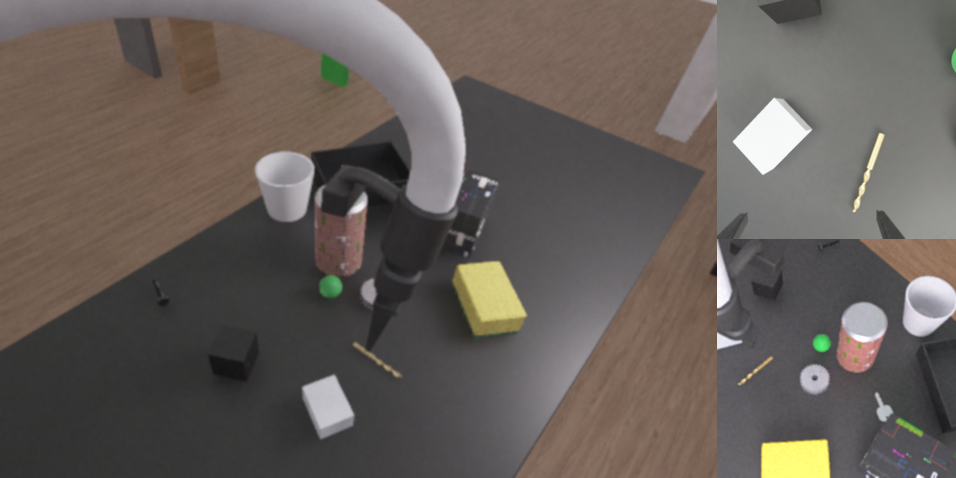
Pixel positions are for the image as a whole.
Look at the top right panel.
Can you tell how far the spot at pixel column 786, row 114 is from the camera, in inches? 8.4 in
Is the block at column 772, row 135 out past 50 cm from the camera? no
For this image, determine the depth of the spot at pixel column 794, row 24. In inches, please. 9.2 in
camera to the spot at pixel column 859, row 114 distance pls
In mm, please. 228 mm
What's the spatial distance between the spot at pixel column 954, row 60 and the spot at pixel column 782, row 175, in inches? 6.8 in
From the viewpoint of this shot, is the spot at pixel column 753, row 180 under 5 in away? no
